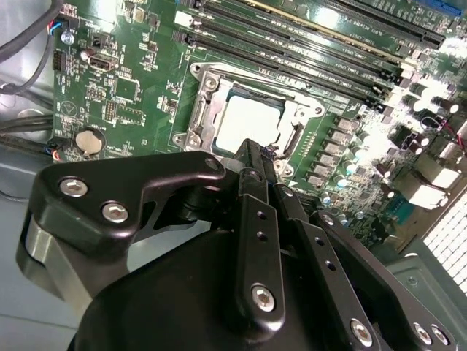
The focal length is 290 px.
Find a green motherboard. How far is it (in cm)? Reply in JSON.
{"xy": [346, 87], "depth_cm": 20.6}
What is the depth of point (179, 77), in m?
0.20
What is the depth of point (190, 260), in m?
0.07
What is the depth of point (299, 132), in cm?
21.9
